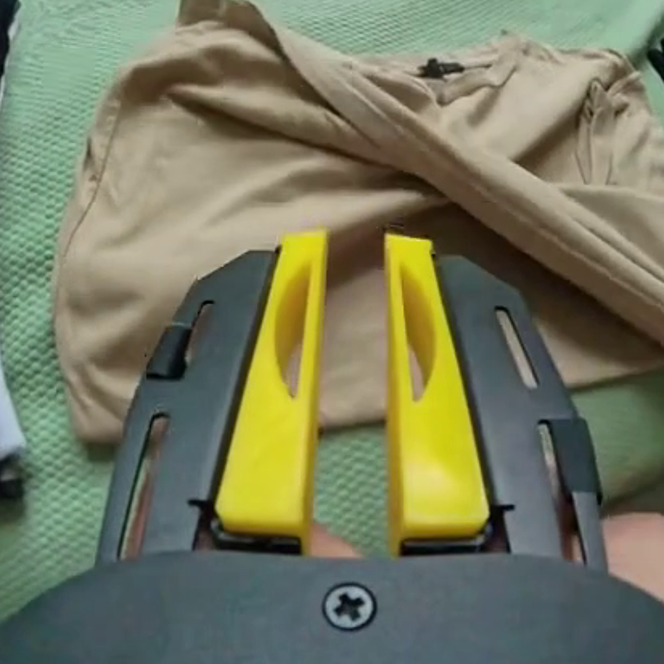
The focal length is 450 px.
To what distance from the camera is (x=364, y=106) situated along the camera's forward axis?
262 millimetres

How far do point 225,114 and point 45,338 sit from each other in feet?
0.600

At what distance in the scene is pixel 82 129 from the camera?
266 mm

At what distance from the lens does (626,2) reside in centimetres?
41.6

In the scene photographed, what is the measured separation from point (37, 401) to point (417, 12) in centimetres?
44.4

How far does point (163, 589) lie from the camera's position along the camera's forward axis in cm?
5.3

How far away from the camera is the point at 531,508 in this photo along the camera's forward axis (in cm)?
6.7

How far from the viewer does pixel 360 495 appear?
0.843 feet

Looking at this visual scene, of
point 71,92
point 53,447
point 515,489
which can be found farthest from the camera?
point 71,92

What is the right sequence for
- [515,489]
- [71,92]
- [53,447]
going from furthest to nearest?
1. [71,92]
2. [53,447]
3. [515,489]

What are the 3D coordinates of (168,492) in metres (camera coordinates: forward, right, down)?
(0.070, -0.027, 0.027)

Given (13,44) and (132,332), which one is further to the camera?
(13,44)

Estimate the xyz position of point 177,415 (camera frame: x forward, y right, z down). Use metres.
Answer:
(0.079, -0.028, 0.015)

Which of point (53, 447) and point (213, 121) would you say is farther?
point (213, 121)

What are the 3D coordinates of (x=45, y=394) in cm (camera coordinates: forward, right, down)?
(24.1, -17.0, 4.2)

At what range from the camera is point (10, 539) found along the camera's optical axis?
21.9cm

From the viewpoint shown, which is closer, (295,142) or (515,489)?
(515,489)

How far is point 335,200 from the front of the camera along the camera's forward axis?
275mm

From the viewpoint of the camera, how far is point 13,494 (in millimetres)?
215

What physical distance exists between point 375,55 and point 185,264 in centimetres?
24.1

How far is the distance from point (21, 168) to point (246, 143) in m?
0.161

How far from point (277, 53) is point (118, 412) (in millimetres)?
251

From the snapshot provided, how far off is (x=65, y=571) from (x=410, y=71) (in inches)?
17.11
